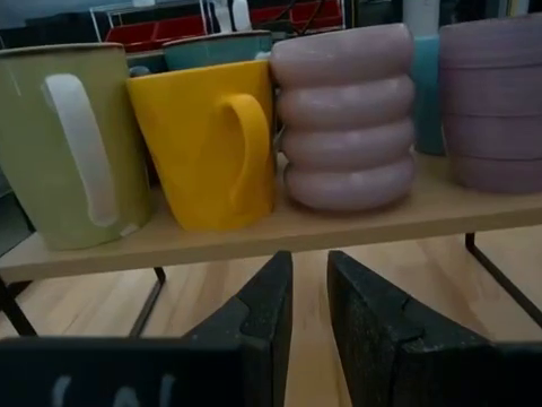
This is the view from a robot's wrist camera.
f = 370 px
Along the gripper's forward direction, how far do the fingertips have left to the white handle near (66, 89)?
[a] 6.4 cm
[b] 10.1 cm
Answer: b
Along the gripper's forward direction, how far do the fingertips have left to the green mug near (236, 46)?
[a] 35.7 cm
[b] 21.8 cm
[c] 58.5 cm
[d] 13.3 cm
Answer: b
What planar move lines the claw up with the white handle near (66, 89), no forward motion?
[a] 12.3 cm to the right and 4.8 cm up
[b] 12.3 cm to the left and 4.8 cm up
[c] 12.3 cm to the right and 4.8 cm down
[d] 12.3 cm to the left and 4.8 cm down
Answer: b
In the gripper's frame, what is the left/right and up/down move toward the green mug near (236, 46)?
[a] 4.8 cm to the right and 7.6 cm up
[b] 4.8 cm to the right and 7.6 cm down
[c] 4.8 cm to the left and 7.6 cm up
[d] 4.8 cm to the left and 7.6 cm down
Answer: c
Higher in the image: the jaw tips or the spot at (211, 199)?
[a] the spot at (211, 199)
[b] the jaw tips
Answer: a
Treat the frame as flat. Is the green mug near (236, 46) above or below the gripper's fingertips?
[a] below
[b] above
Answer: b
